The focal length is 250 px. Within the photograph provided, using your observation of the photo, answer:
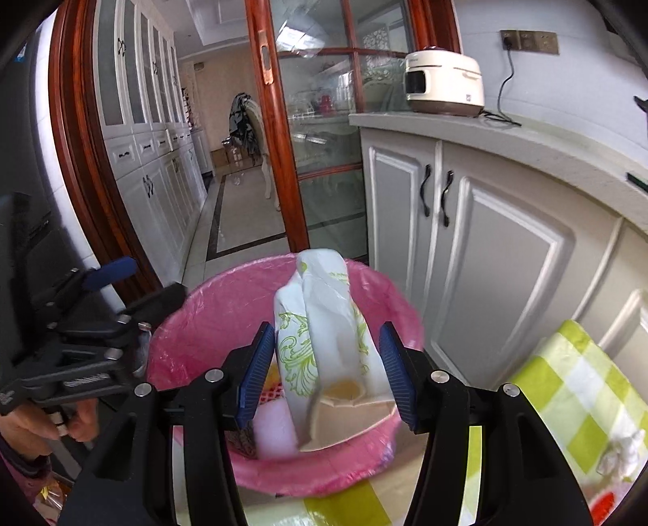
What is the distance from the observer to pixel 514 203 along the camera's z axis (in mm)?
317

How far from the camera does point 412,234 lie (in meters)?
0.65

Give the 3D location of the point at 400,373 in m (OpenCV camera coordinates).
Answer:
(0.028, 0.039, 0.084)

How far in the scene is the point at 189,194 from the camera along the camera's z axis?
6.985 ft

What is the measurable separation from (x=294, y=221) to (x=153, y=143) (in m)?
1.29

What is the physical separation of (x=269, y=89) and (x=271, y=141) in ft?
0.64

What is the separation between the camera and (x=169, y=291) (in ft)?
0.43

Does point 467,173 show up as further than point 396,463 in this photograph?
Yes

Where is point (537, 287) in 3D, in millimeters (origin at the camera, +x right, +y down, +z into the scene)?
(353, 34, 307)

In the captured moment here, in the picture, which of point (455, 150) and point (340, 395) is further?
point (455, 150)

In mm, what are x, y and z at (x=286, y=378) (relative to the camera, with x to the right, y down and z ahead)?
(-19, 53, 111)

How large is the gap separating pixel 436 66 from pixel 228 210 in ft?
7.72

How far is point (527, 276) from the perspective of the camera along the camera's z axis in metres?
0.33

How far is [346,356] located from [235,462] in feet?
0.34

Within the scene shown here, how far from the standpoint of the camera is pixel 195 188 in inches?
94.63

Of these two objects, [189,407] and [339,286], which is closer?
[189,407]

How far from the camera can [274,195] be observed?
248.4cm

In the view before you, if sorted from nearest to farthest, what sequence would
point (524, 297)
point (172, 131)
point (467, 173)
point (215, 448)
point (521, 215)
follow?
point (215, 448), point (521, 215), point (524, 297), point (467, 173), point (172, 131)

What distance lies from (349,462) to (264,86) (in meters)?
0.93

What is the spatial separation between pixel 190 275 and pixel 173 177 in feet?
2.84

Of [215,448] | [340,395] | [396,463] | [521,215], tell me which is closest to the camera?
[215,448]

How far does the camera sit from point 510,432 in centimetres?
4.5

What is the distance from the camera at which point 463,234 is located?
0.47 meters
